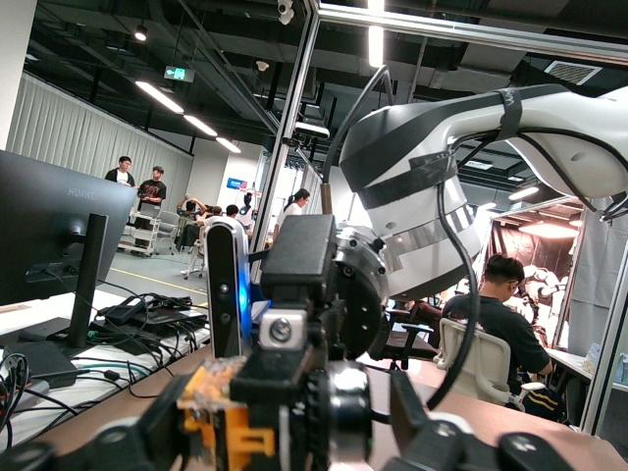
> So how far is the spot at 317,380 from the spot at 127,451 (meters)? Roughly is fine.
About 0.06 m.
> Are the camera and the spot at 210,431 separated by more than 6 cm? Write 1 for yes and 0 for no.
1
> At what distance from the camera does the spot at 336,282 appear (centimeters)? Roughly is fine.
About 24 cm.
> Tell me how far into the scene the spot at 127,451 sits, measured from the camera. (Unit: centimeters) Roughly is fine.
About 10 cm.
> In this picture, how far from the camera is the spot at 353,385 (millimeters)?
About 138 mm.
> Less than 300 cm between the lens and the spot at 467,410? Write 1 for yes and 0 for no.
1
